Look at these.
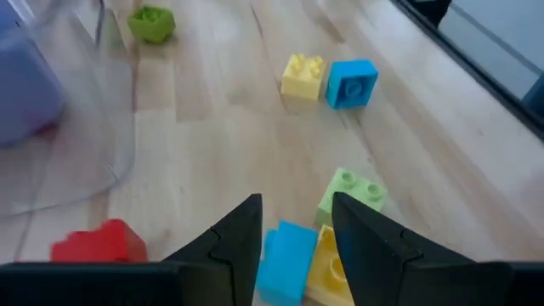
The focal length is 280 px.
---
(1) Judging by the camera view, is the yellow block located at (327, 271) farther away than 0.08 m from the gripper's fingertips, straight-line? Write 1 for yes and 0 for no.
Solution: 0
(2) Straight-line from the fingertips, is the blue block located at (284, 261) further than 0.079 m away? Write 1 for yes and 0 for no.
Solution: 0
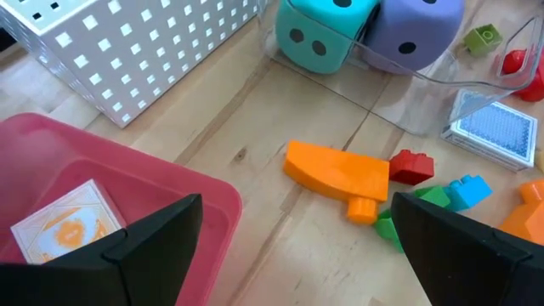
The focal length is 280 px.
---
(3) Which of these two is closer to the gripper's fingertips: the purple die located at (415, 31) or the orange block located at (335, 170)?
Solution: The orange block.
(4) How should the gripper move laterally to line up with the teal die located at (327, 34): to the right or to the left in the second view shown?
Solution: Right.
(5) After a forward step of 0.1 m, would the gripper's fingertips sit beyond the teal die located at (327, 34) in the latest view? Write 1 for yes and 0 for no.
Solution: 0
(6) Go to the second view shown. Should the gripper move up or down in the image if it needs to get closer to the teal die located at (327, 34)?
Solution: Up.
